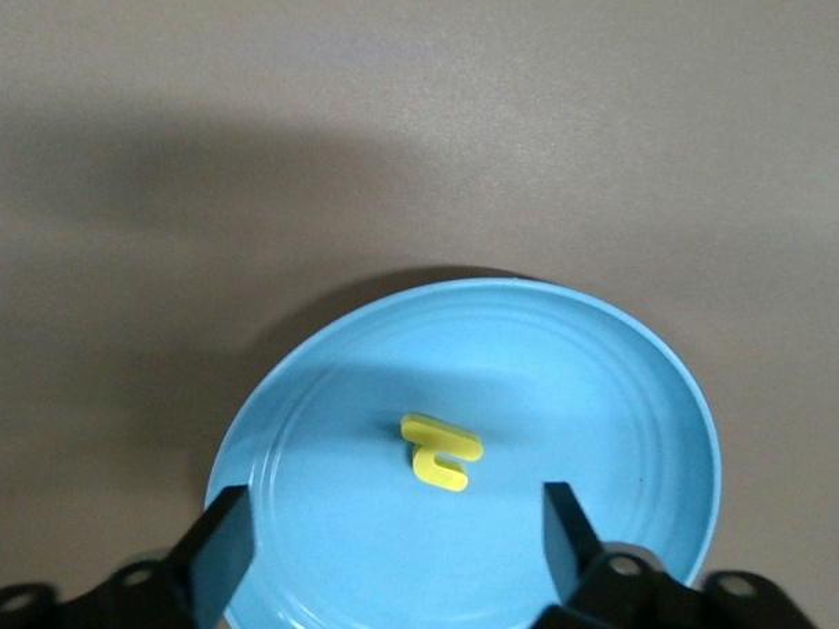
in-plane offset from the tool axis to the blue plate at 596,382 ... right 7.6 centimetres, up 2.2 centimetres
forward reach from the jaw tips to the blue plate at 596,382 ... 4.8 centimetres
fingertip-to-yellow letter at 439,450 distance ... 4.1 centimetres
